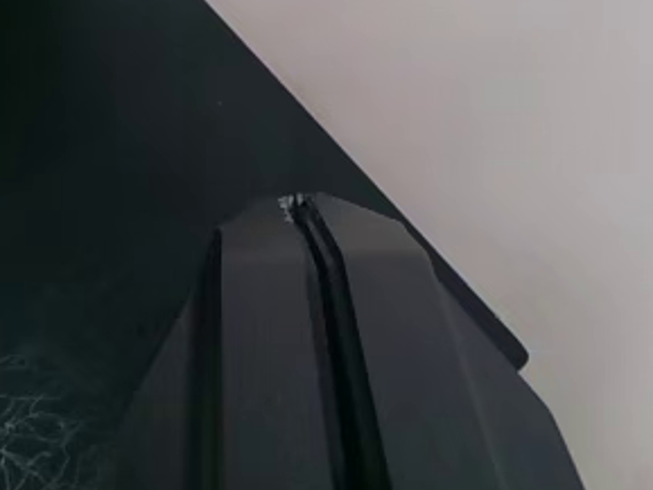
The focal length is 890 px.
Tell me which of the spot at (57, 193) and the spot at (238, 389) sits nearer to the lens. The spot at (238, 389).
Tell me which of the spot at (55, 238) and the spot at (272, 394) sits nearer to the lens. The spot at (272, 394).
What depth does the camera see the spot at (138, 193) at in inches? 4.2 in.
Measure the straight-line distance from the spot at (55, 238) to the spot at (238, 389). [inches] 1.8 in.
